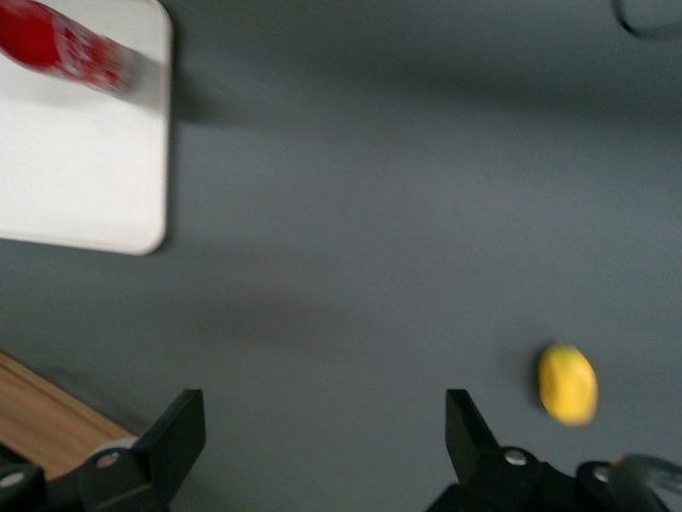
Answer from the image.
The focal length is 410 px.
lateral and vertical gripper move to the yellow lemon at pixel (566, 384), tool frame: 24.0 centimetres to the right / 11.6 centimetres down
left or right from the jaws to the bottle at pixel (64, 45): left
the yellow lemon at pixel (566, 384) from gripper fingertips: 37.4 centimetres
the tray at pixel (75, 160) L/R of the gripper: left
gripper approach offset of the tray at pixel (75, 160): 30.6 centimetres
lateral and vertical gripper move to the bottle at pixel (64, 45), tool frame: 21.3 centimetres to the left / 19.6 centimetres up
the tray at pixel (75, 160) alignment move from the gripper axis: 28.8 centimetres to the left / 12.0 centimetres up
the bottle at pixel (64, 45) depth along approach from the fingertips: 19.0 centimetres
